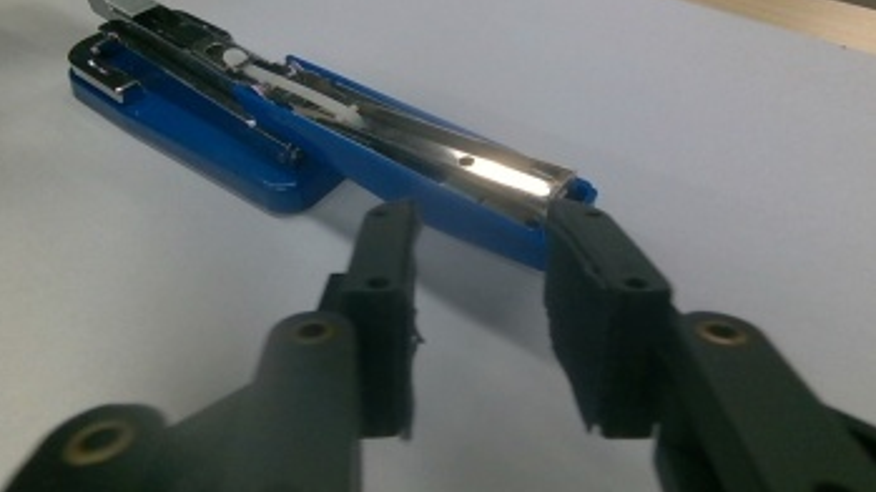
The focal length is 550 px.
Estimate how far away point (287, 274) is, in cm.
16.1
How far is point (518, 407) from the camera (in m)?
0.133
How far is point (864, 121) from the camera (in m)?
0.209
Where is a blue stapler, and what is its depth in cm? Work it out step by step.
Location: (279, 129)
Edges: (283, 211), (342, 78)
Apparent size = √((342 − 283)² + (211 − 78)²) = 145 px
True size ≈ 4.6 cm
Depth = focal length × true size ÷ apparent size = 550 × 4.6 ÷ 145 = 17.4 cm
